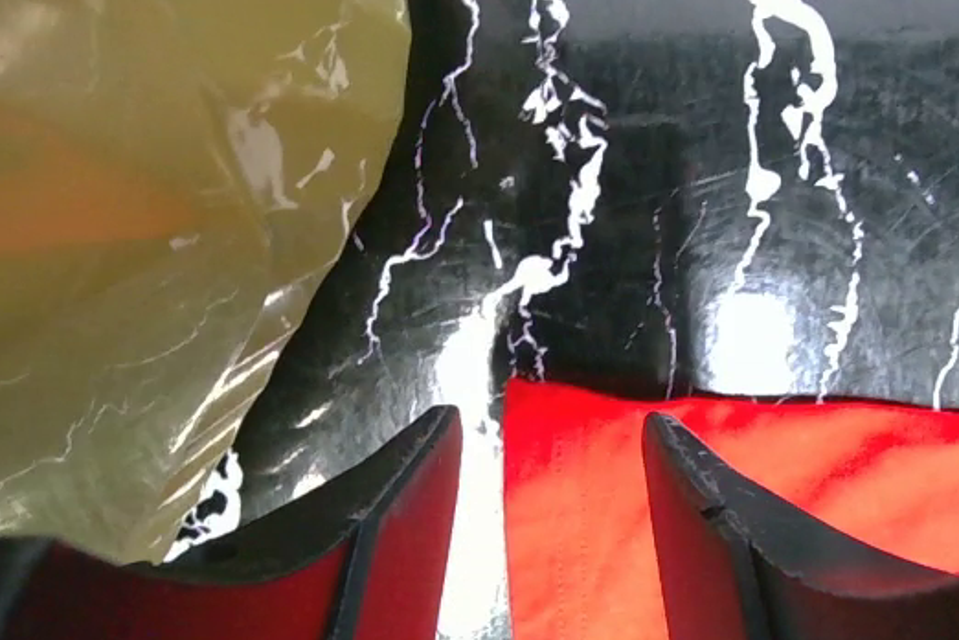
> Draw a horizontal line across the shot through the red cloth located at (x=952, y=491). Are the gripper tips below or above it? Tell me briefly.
In the shot, the gripper tips are above the red cloth located at (x=952, y=491).
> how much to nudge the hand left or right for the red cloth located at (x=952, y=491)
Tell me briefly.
Just about 9.6 centimetres to the right.
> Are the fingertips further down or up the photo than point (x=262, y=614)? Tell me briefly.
In the photo, the fingertips appear further up.
